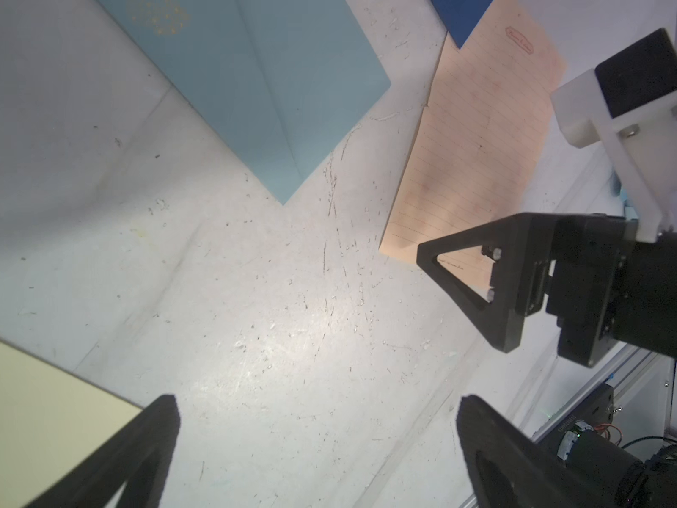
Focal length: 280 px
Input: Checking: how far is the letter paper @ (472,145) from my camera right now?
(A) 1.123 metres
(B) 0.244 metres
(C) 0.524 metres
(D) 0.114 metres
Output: B
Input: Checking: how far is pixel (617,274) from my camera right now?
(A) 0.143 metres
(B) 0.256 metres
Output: A
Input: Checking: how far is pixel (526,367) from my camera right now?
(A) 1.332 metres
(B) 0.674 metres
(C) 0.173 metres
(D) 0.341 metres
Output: D
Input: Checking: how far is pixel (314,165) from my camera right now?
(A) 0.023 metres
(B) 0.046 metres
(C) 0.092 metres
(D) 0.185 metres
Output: D
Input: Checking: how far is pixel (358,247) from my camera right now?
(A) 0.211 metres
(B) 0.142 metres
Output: A
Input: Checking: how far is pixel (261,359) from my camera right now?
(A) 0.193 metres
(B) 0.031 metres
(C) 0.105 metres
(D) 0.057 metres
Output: A
